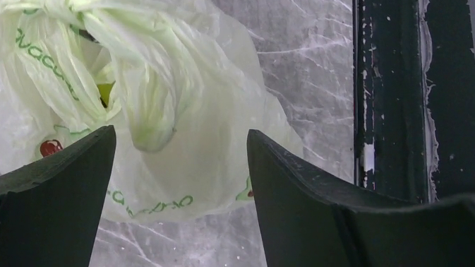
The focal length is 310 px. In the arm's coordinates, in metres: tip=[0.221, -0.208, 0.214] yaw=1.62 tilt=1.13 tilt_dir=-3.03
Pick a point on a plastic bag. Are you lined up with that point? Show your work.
Plastic bag: pixel (161, 80)
Going straight down, the gripper lands at: (187, 140)
Error right in the picture ≈ -0.009 m
Error up in the picture ≈ 0.025 m
Picture right, in the arm's axes = (cos(yaw), sin(yaw)) = (cos(1.62), sin(1.62)) = (-0.049, 0.999)
Picture up, in the arm's axes = (-sin(yaw), cos(yaw)) = (-0.999, -0.049)
Move = error right × picture right + error up × picture up = -0.009 × (-0.049, 0.999) + 0.025 × (-0.999, -0.049) = (-0.025, -0.010) m
Goal = tip + move = (0.221, -0.208) + (-0.025, -0.010) = (0.196, -0.218) m
Distance to move = √((-0.025)² + (-0.010)²) = 0.027 m
Lined up (within 0.02 m)? 0.027 ≥ 0.02, so no
